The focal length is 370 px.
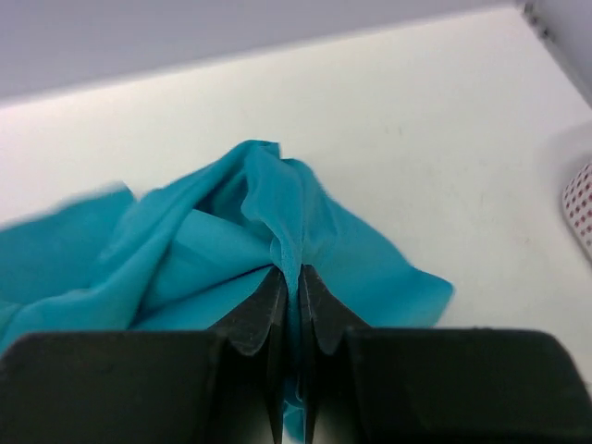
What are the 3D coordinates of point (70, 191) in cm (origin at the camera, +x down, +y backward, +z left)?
(-3.4, -42.2, 26.1)

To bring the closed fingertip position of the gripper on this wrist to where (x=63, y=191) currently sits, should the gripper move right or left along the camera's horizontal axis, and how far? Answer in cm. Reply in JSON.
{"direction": "left", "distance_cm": 26.7}

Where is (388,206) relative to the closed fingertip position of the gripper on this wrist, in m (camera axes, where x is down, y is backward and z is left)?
(-0.035, -0.269, -0.112)

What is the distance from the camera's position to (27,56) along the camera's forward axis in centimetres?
40.7

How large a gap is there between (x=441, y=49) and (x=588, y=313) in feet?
1.265

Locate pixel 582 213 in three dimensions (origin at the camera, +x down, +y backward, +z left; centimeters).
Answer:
(-0.8, -37.4, -30.0)

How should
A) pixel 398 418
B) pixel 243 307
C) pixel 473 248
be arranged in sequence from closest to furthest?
pixel 398 418, pixel 243 307, pixel 473 248

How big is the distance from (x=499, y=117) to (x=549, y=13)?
0.246 meters

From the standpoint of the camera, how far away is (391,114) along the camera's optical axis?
47.3 cm

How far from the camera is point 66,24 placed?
0.387 m

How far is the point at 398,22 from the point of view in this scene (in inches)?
20.41

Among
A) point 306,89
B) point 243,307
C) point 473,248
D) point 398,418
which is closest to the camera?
point 398,418

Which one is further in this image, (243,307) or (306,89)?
(306,89)

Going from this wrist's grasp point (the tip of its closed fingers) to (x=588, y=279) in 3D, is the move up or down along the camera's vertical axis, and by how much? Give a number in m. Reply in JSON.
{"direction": "down", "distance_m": 0.044}

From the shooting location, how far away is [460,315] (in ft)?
1.208

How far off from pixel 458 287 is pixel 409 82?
0.284 metres

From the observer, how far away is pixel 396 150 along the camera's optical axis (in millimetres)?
449

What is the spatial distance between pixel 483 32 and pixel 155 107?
0.487 meters

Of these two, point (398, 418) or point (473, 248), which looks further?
point (473, 248)

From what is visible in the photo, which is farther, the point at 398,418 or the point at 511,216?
the point at 511,216

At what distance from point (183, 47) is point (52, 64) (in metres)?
0.153

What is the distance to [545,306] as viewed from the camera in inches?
14.69

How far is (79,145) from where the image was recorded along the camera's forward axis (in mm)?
447

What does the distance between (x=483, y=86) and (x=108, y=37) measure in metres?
0.480

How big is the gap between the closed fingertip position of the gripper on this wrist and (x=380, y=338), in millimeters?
118

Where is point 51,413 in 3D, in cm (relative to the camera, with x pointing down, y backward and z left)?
(1.6, -2.9, 2.0)

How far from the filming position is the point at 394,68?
0.506m
